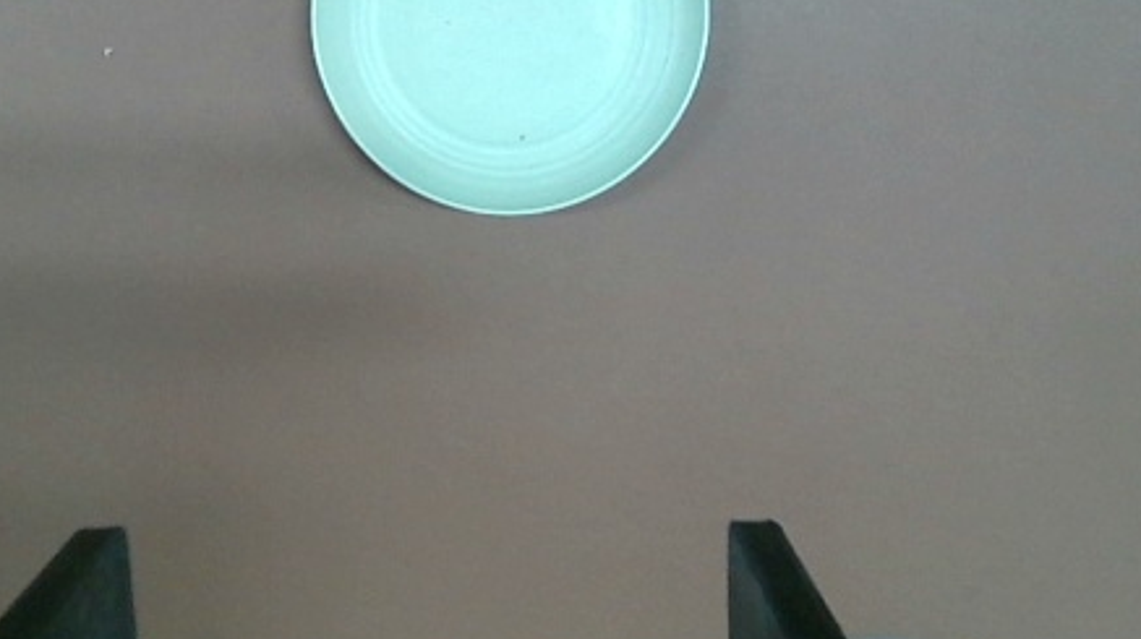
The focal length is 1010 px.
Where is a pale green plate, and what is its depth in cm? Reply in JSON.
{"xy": [510, 16], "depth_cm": 59.1}
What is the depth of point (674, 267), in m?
0.619
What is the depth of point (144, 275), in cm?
61.8
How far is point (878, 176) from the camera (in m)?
0.610
